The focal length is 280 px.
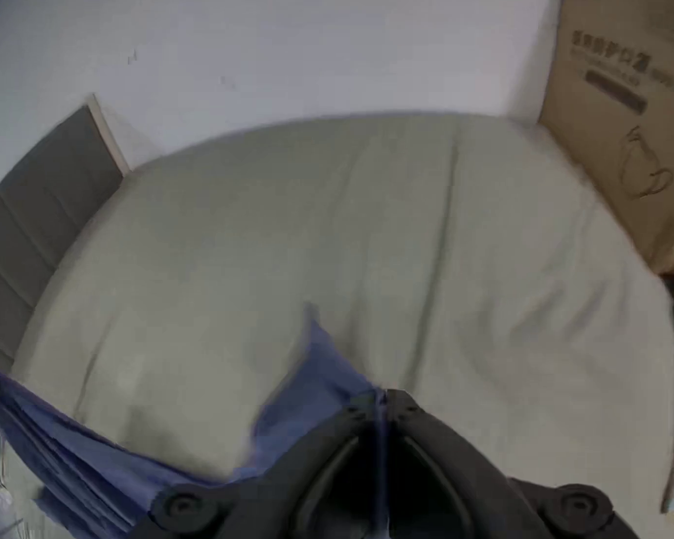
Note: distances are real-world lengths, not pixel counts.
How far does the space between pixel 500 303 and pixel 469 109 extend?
0.654 meters

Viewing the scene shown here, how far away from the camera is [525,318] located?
0.264 meters

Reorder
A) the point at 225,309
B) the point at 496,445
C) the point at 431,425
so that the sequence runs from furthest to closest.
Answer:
1. the point at 225,309
2. the point at 496,445
3. the point at 431,425

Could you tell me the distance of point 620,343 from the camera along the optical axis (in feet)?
0.679

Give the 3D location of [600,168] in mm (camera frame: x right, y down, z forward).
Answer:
(535, -225, 372)

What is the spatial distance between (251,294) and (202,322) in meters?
0.080

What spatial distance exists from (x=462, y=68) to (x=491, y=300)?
2.172 feet

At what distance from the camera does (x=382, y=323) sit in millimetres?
299

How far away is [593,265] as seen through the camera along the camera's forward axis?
0.923 ft

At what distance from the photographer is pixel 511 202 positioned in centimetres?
38.5

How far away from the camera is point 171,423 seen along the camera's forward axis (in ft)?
0.867

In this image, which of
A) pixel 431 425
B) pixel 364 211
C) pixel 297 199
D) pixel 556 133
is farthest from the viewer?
pixel 556 133

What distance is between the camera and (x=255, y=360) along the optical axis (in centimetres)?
30.0

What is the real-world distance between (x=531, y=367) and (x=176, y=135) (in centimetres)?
113.6

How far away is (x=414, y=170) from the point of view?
18.73 inches

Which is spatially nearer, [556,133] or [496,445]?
[496,445]

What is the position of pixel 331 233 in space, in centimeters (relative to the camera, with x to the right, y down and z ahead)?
(-0.9, -5.2, 40.5)

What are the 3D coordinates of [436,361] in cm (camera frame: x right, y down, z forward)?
(9.9, 9.4, 25.9)

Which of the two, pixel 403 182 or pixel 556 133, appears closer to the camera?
pixel 403 182

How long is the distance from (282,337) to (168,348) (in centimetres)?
17.2

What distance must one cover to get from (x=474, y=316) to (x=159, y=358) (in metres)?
0.406

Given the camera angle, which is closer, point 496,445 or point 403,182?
point 496,445

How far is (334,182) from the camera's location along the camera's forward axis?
0.489 meters
